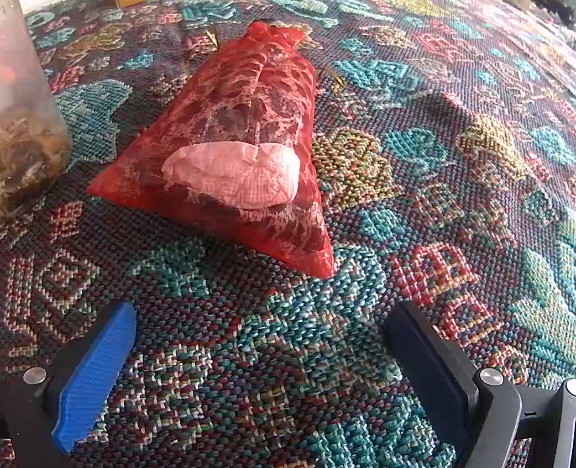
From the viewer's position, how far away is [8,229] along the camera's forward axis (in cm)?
13.1

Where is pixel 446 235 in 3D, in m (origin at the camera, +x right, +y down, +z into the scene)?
(0.071, 0.001, 0.142)

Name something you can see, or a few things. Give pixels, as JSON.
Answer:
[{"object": "red mesh pouch", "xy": [239, 143]}]

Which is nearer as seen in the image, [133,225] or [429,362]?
[429,362]

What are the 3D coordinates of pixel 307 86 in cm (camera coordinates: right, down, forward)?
(0.9, -6.1, 13.3)

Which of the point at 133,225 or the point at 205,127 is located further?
the point at 133,225

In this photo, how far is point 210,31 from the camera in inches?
9.66

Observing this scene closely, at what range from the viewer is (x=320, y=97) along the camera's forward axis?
0.630ft

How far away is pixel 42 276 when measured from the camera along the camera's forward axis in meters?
0.119

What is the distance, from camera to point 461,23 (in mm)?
311

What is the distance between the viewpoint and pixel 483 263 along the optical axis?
134mm

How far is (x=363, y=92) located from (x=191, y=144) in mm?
137

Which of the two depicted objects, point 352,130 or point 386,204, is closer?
point 386,204

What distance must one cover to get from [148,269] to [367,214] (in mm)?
94

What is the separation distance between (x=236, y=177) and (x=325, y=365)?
6.8 centimetres

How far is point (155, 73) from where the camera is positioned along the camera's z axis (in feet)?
0.665

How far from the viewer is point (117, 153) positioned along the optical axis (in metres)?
0.161

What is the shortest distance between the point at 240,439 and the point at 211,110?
109 millimetres
